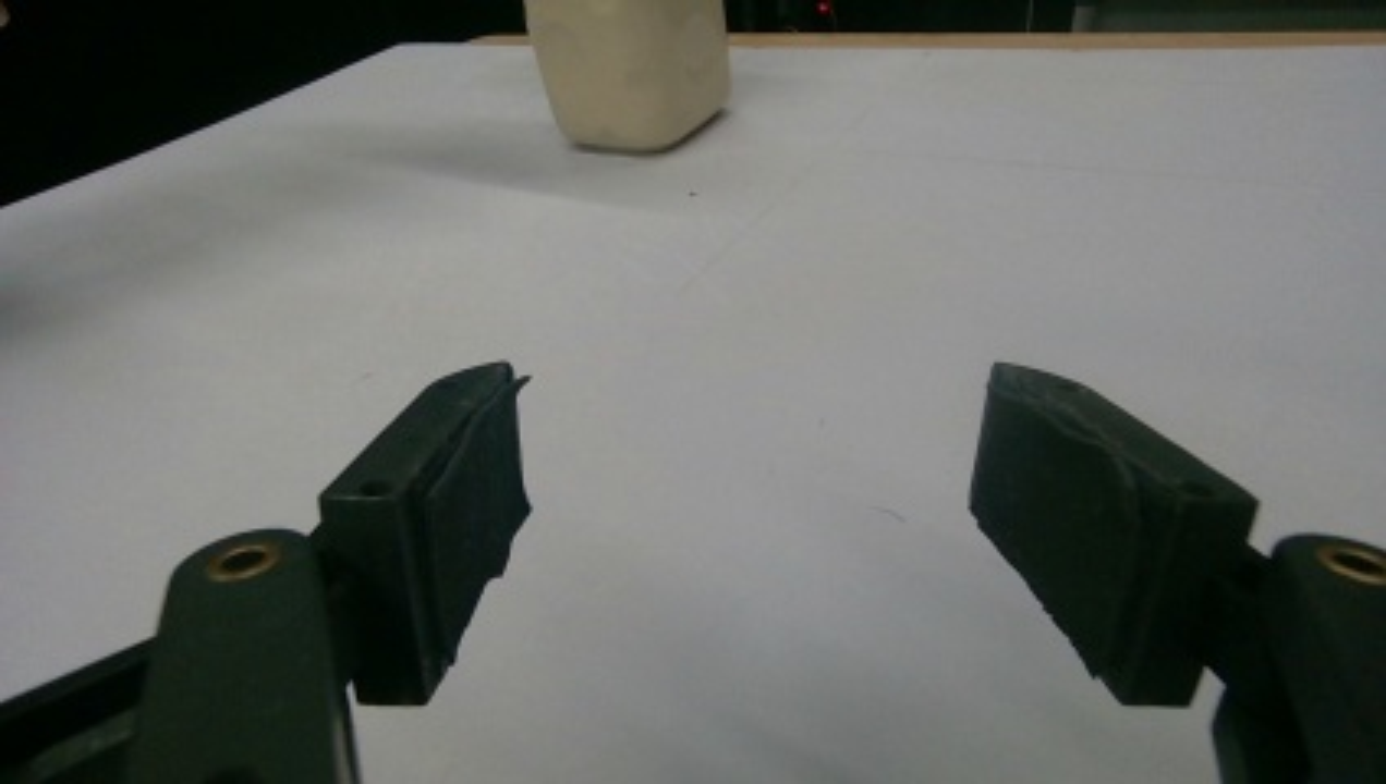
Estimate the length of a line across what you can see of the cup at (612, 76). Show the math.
Real size ≈ 9.7 cm
Opposite edges: (544, 76), (730, 76)
Size in pixels = 730 − 544 = 186 px
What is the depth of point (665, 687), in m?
0.147
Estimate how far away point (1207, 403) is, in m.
0.180
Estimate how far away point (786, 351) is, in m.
0.225
